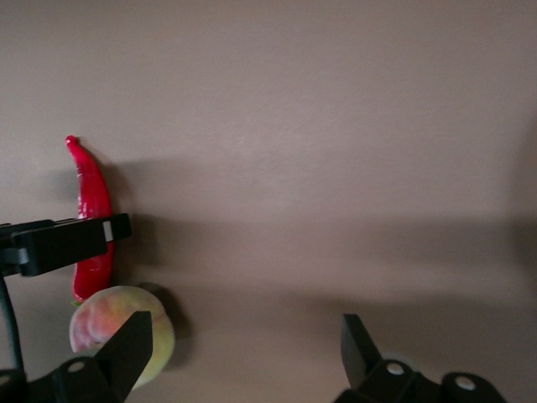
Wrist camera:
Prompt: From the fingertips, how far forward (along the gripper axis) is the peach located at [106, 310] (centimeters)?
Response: 8.4 cm

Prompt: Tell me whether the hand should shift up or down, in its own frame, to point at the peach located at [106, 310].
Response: Down

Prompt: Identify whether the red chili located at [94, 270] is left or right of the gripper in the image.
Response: Left

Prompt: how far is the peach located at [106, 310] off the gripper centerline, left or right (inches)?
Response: Left by 4.5 in

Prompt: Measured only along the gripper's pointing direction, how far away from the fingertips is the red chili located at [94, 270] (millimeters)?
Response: 137 mm

